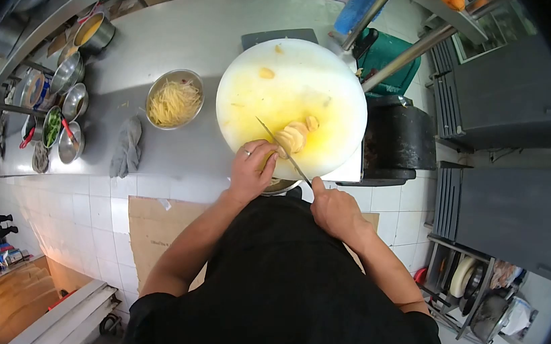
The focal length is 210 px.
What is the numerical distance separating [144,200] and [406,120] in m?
1.613

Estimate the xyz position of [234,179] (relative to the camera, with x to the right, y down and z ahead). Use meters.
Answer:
(-0.080, 0.015, 0.404)

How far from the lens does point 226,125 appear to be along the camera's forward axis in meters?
0.452

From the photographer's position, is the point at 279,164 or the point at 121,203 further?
the point at 121,203

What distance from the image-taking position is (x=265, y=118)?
0.462m

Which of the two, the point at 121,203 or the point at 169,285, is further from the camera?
the point at 121,203

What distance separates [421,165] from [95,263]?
2.287 meters

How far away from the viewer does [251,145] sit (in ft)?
1.341

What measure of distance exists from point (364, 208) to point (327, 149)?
1143mm

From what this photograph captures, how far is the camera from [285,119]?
467mm

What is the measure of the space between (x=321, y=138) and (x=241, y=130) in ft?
0.592

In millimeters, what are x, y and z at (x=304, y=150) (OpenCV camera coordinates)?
(65, -48, 461)

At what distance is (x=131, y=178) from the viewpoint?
1273mm

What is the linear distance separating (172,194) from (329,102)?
1.221 metres

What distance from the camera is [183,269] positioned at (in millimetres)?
318

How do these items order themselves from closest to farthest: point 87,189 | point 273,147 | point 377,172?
point 273,147, point 377,172, point 87,189

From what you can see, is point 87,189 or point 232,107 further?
point 87,189

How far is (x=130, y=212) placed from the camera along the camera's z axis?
1.267 m

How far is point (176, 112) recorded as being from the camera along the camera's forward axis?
485 millimetres

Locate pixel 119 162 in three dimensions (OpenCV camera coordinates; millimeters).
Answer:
(-462, -38, 490)

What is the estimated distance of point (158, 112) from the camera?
47.4 centimetres

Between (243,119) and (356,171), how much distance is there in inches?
13.95

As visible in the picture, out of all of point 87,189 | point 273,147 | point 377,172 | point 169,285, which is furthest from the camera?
point 87,189
